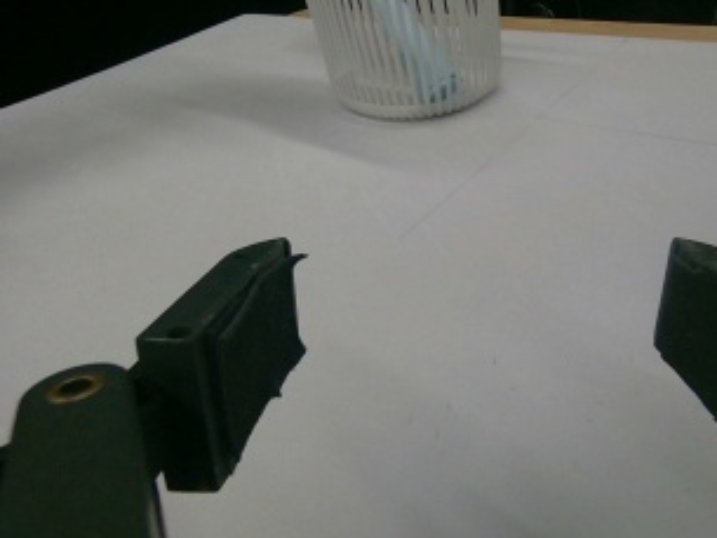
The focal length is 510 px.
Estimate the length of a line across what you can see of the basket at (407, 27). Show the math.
Real size: about 11.8 cm
Edges: (320, 46), (499, 46)
Size in pixels = 499 - 320 = 179 px
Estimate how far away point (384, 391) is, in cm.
17.4
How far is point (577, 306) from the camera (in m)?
0.191
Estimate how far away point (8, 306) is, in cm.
24.3
